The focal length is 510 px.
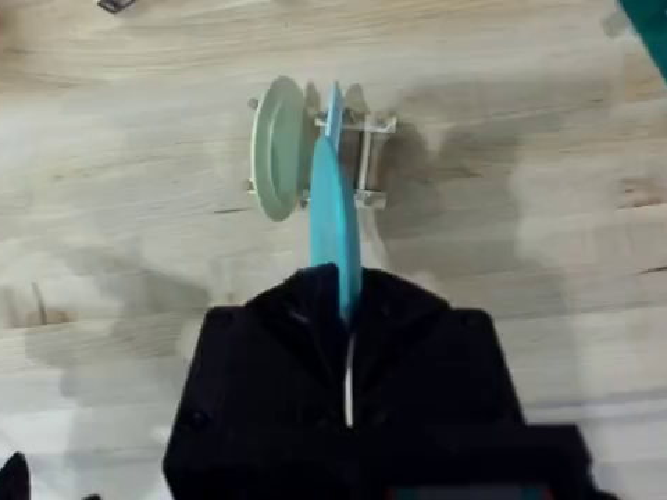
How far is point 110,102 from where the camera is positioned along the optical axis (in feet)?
1.60

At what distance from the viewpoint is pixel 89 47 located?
1.583 feet

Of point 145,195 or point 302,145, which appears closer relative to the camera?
point 302,145

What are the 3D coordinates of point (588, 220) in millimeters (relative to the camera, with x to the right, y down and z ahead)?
(227, -27, 449)

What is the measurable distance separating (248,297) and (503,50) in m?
0.33

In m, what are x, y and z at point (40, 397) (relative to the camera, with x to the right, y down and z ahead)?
(-0.305, 0.155, 0.538)

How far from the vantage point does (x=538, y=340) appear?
469mm

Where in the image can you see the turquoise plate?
[335, 221]

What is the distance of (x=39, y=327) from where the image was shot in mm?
527

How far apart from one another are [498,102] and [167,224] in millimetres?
328

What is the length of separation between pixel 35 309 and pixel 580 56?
57.2cm

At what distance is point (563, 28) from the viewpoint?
431mm

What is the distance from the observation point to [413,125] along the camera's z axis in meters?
0.46

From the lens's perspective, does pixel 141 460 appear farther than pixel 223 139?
Yes

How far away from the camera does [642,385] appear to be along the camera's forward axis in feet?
1.52

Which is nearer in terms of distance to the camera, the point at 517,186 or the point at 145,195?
the point at 517,186

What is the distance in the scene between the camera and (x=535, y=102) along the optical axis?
44.1cm

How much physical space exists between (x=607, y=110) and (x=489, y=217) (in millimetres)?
135
